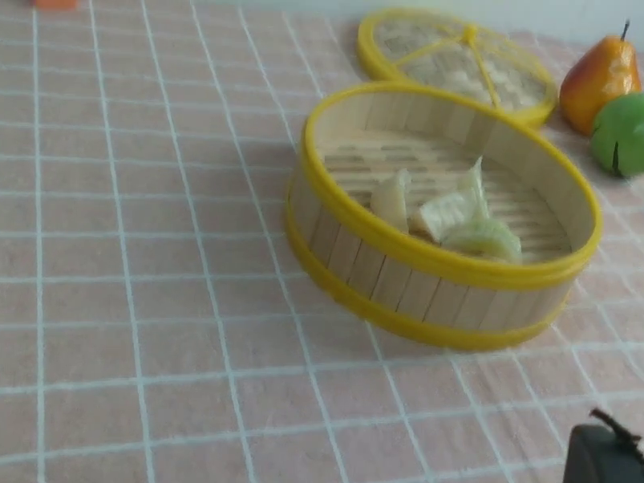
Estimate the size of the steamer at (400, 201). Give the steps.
Real size ≈ 19.6 cm
Edge pixels: (299, 155), (574, 282)
Size in pixels = √((574 - 299)² + (282 - 155)²) = 303 px
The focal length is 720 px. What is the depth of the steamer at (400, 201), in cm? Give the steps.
Distance from the camera = focal length × real size / size in pixels = 720 × 19.6 / 303 = 46.6 cm
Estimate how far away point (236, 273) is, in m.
0.487
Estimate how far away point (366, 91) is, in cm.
55.0
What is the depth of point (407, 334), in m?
0.466
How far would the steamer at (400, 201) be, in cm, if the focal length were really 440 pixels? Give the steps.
Distance from the camera = focal length × real size / size in pixels = 440 × 19.6 / 303 = 28.5 cm
